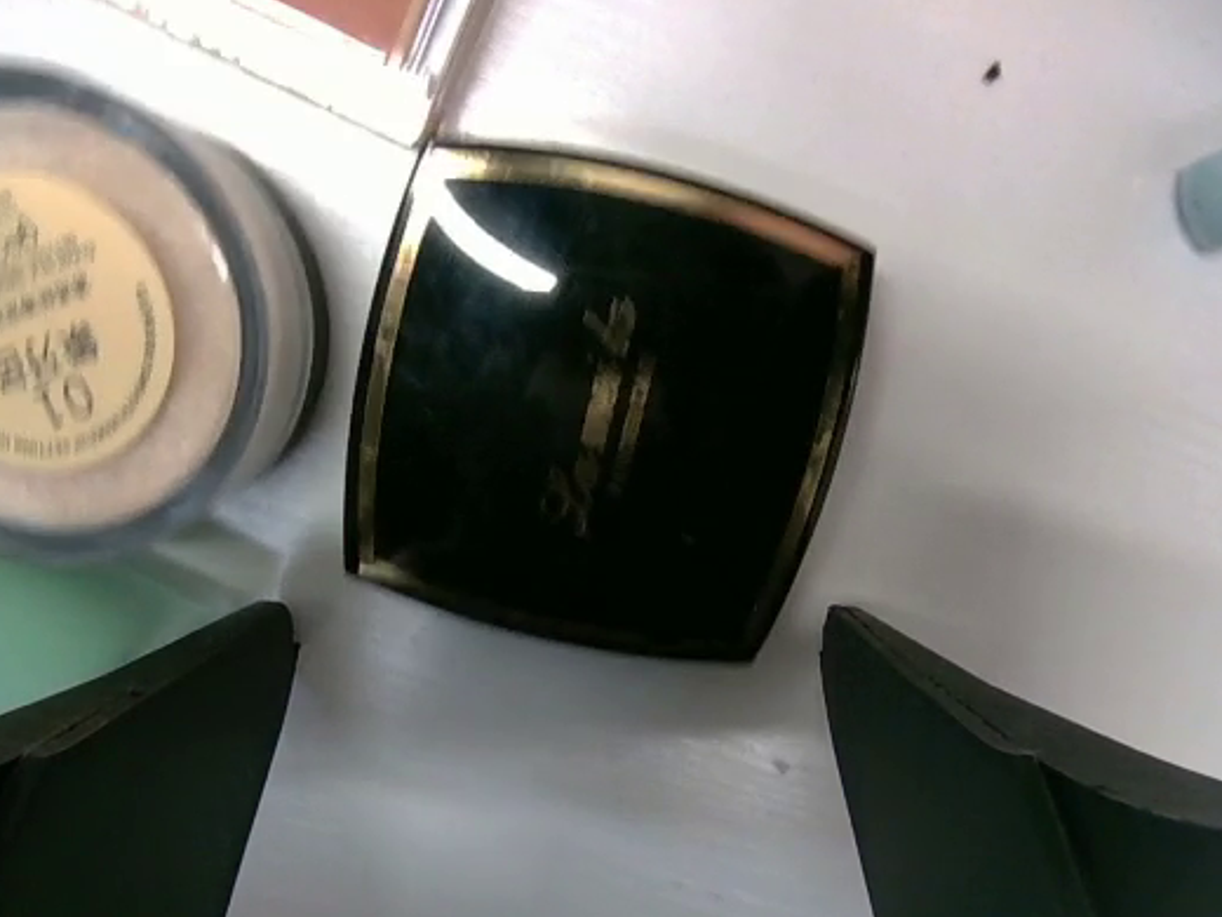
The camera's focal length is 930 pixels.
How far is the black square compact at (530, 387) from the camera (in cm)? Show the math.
True size ≈ 6.6 cm
Opposite edges: (365, 346), (835, 463)
Size in the image = √((835 - 365)² + (463 - 346)²) = 484 px
Distance = focal length × true size / size in the image = 930 × 6.6 / 484 = 12.7 cm
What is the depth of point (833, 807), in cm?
15.9
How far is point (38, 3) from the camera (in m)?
0.129
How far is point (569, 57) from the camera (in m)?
0.131
